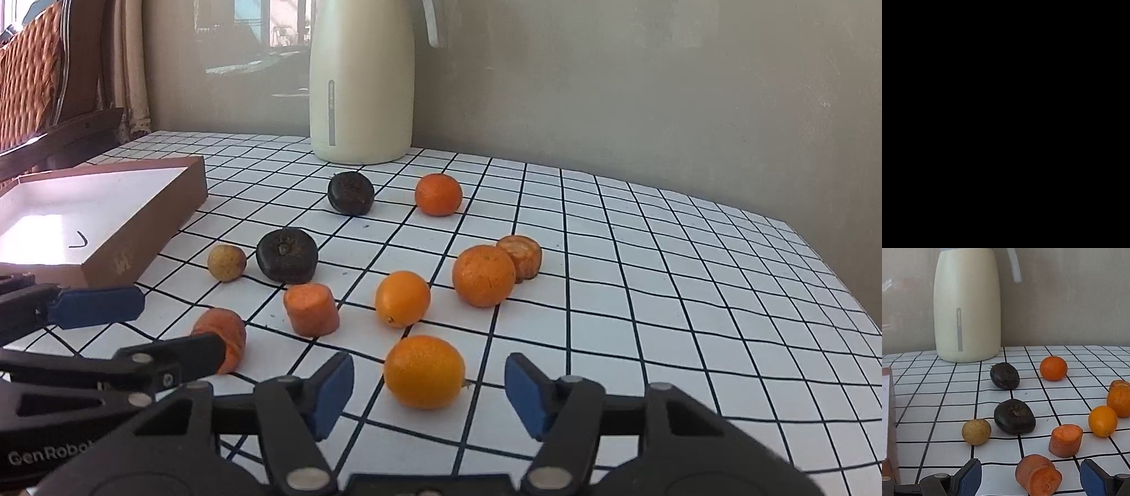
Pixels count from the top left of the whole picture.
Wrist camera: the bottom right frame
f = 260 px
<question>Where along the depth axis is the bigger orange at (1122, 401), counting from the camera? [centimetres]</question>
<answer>26.9 centimetres</answer>
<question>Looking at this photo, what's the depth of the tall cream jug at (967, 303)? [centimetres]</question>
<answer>44.1 centimetres</answer>
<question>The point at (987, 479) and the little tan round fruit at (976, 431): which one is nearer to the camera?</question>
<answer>the point at (987, 479)</answer>
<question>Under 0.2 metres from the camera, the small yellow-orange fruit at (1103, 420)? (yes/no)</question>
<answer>no</answer>
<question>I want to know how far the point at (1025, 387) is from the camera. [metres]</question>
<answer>0.368 metres</answer>
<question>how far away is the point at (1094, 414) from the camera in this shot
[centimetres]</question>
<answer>24.6 centimetres</answer>
